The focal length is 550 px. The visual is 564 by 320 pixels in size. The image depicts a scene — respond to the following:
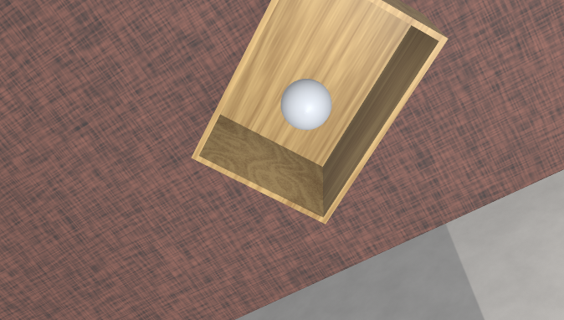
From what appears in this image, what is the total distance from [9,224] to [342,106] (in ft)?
1.077

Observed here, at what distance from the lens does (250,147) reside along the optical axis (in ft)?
1.405

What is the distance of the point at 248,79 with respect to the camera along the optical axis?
0.440 m

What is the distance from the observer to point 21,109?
46.6 cm

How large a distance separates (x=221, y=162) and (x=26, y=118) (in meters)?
0.198

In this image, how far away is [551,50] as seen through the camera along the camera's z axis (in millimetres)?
418

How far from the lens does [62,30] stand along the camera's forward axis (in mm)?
436

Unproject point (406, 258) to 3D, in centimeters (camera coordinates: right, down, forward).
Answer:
(23.6, 18.6, 103.4)

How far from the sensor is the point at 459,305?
859 mm

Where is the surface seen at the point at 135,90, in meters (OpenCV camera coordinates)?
(-0.120, -0.058, 0.453)

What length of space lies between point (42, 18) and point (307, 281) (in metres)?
0.323

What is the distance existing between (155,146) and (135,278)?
14.3 cm

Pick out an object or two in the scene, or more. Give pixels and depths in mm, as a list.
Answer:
- ball [305,104]: 405 mm
- bin [334,56]: 428 mm

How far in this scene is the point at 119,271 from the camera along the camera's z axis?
53.1cm

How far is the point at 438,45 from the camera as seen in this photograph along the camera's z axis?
13.18 inches
